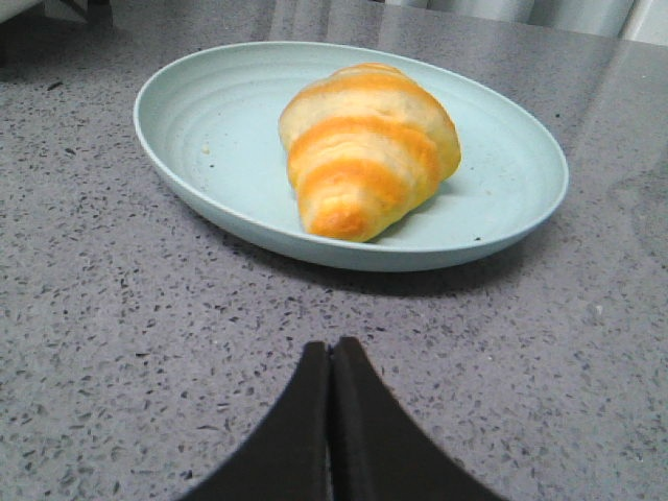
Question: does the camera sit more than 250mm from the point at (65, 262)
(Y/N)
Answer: N

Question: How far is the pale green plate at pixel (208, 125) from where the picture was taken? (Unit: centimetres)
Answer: 26.6cm

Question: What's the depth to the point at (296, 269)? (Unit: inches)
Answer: 7.8in

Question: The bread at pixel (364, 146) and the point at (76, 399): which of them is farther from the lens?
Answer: The bread at pixel (364, 146)

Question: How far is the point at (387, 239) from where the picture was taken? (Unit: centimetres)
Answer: 22.1cm

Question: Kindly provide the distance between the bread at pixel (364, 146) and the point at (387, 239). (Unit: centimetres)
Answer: 4.1cm

